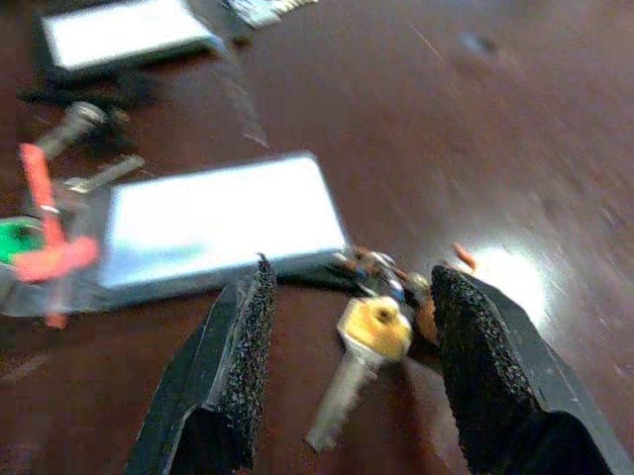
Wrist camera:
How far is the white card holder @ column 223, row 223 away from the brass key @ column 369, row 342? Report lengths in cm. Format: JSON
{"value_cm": 6.7}

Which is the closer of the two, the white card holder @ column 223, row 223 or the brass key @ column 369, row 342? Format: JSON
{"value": "brass key"}

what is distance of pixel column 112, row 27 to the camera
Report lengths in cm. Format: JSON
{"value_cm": 21.3}

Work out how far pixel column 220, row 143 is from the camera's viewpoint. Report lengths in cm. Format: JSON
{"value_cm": 17.2}

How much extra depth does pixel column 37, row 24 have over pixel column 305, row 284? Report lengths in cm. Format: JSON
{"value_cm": 8.0}

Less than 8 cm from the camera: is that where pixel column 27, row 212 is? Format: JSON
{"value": false}

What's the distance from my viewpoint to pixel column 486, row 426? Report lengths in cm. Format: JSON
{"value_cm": 7.5}

